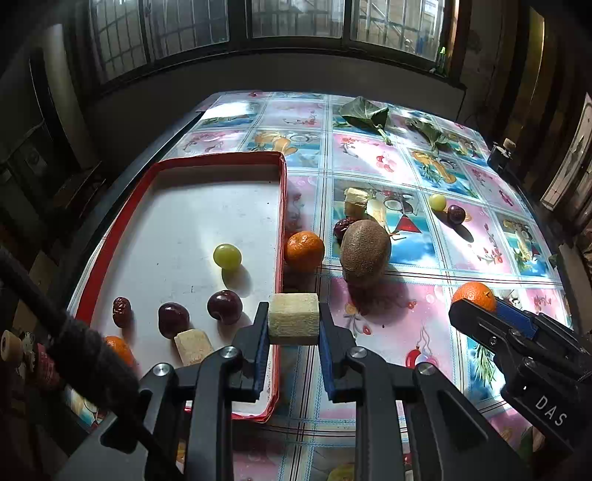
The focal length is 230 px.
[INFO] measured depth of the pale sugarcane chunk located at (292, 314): 10.3 cm.
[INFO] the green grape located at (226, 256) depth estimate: 19.1 cm.
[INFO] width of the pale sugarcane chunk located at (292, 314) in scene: 2.4 cm.
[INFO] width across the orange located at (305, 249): 3.2 cm.
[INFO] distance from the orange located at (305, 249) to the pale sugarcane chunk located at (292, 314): 8.9 cm.
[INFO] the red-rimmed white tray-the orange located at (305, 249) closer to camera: The orange.
